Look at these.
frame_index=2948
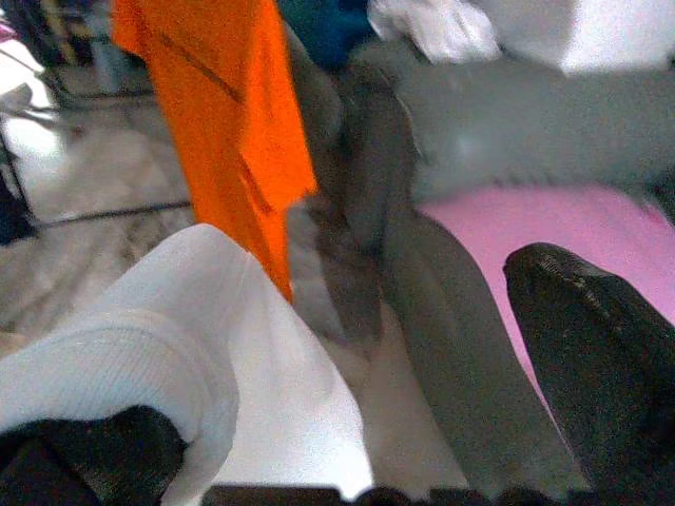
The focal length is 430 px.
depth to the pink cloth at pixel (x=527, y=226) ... 60.1 centimeters
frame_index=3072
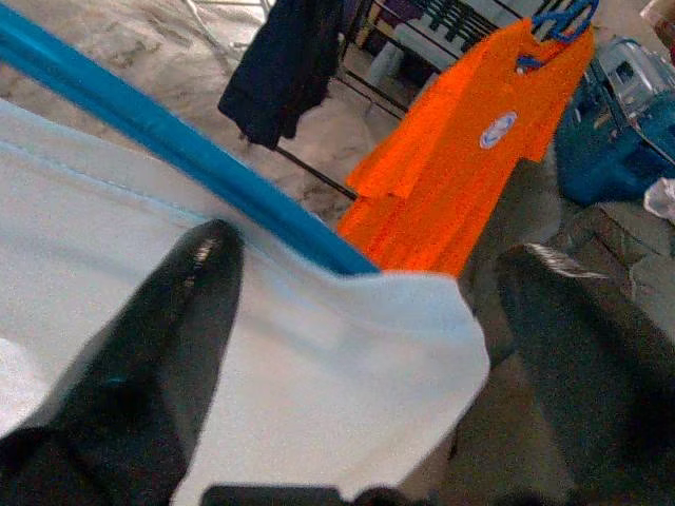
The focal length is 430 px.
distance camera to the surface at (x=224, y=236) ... 8.5 centimeters
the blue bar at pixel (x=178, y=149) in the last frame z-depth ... 8.3 centimeters
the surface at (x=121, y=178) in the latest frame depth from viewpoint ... 10.0 centimeters
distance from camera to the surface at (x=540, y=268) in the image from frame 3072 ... 8.6 centimeters
